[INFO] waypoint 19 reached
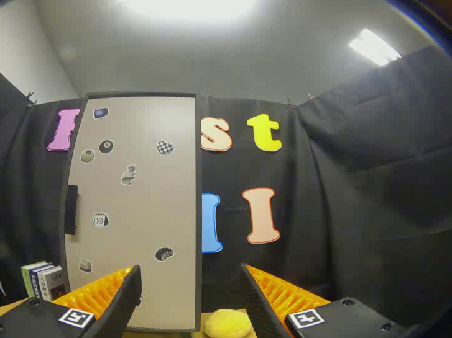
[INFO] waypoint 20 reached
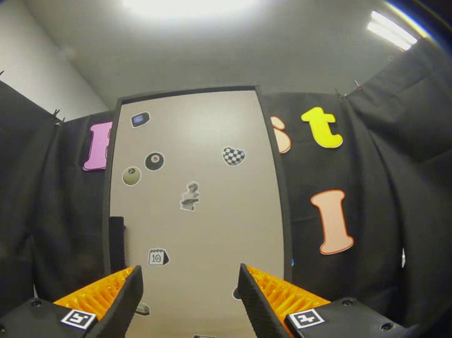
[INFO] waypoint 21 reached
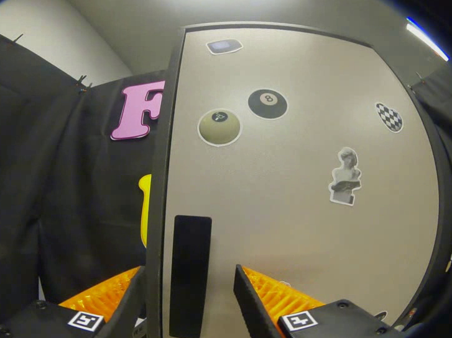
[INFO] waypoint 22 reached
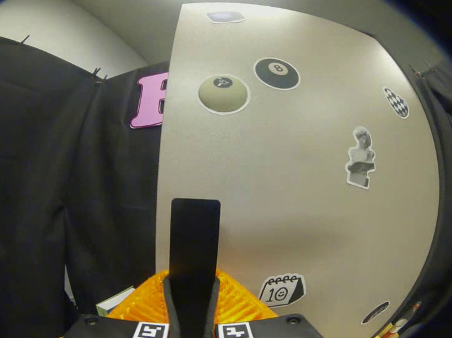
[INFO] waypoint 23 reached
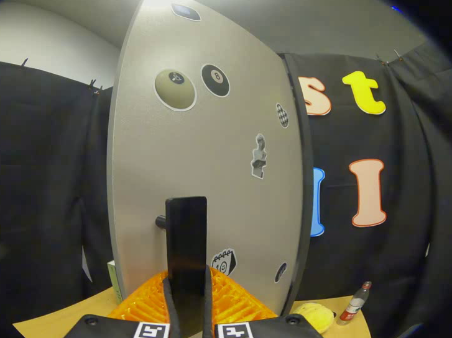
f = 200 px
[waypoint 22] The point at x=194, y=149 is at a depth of 18 cm.
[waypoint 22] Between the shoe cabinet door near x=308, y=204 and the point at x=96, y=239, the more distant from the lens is the point at x=96, y=239.
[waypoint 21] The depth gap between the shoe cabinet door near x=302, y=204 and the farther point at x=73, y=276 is 31 cm.
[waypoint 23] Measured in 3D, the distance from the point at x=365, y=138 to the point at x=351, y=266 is 56 cm.
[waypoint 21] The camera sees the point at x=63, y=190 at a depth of 58 cm.
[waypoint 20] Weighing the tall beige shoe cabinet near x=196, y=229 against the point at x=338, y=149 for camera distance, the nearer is the tall beige shoe cabinet near x=196, y=229.
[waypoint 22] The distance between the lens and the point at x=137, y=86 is 74 cm.
